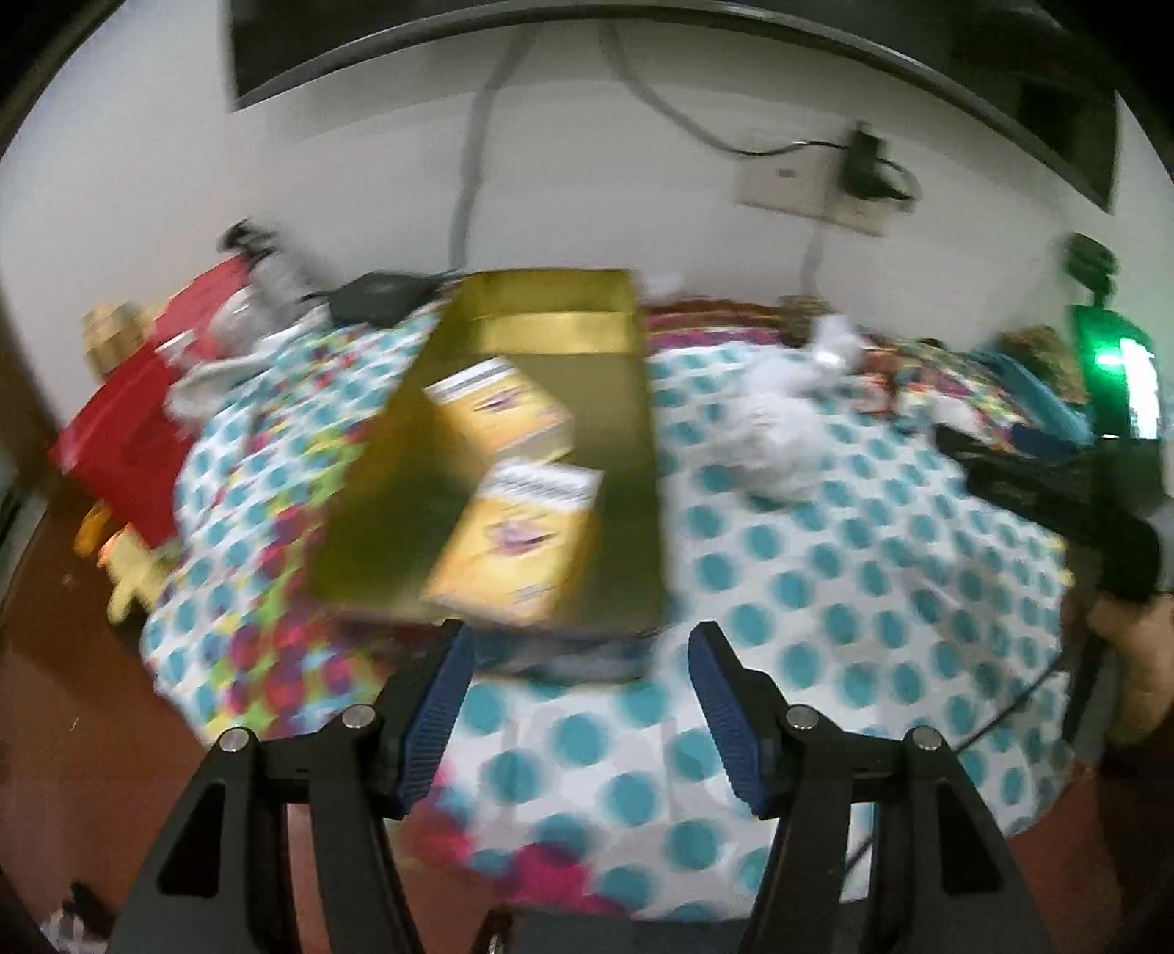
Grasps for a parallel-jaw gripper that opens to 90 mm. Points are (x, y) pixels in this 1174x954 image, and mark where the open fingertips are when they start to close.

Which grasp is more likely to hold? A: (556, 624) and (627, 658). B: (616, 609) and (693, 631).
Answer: B

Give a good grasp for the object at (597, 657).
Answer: [[622, 510], [683, 533]]

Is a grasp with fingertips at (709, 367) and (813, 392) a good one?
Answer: No

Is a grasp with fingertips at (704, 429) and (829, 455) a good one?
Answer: Yes

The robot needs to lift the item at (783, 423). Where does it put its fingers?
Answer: [[705, 415], [827, 442]]

